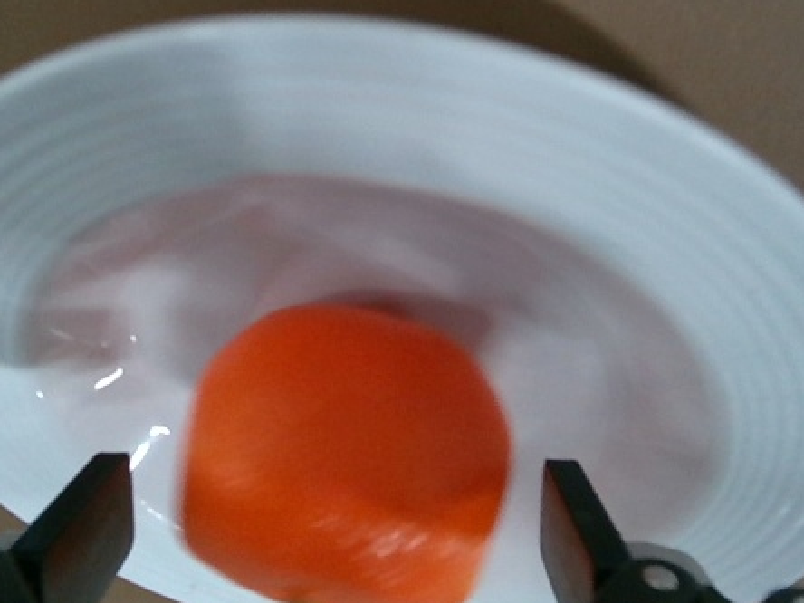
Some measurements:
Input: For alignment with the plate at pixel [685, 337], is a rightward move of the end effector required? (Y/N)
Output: Y
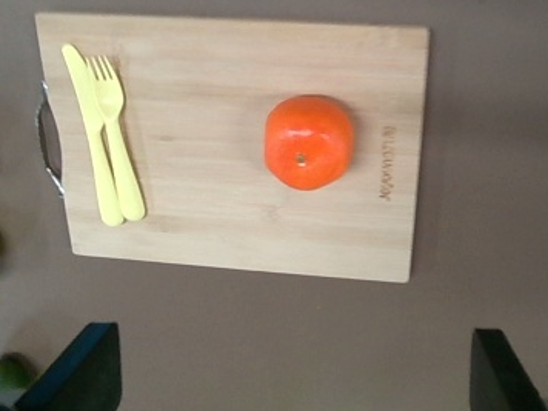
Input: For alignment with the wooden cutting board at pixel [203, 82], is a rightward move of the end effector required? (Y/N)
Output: N
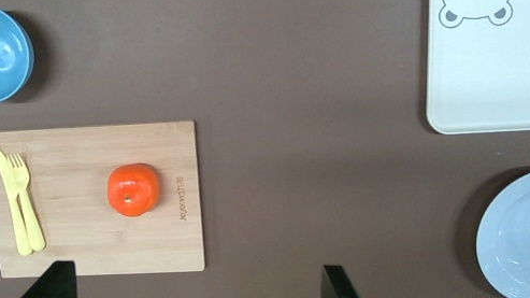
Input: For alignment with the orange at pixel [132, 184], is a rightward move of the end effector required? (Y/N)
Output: N
